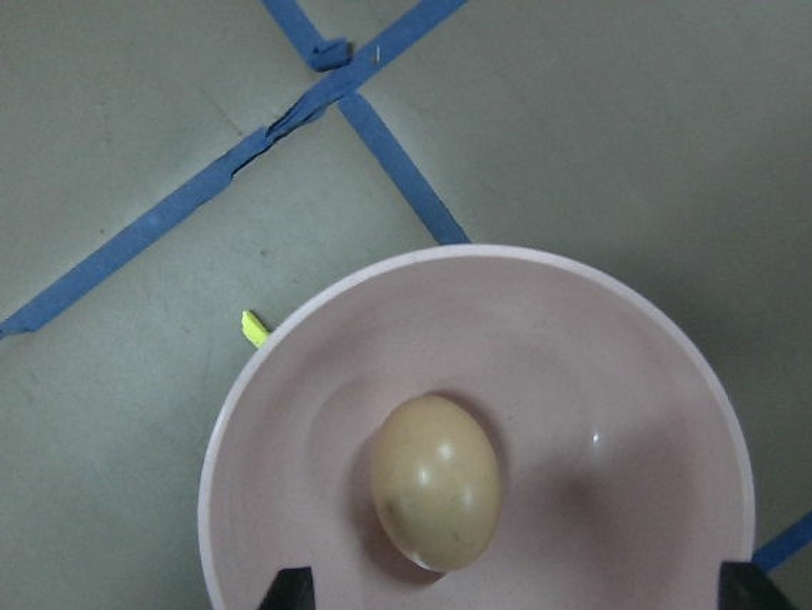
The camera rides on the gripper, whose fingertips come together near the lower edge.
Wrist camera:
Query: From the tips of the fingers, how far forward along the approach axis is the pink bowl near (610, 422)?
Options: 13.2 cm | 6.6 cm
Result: 6.6 cm
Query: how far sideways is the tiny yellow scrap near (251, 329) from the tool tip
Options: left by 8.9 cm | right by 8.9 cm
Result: left by 8.9 cm
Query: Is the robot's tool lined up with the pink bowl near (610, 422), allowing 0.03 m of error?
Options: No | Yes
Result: No
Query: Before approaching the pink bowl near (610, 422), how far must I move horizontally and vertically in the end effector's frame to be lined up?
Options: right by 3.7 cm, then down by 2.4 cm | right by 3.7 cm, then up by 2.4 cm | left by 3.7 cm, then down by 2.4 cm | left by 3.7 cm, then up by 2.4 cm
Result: right by 3.7 cm, then up by 2.4 cm
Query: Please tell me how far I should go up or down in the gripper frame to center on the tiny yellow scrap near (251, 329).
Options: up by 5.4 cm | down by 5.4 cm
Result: up by 5.4 cm
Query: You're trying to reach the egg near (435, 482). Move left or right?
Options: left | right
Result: left
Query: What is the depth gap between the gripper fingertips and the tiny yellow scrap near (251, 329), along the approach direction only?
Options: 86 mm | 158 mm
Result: 86 mm
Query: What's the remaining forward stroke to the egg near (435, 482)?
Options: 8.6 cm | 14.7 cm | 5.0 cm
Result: 5.0 cm
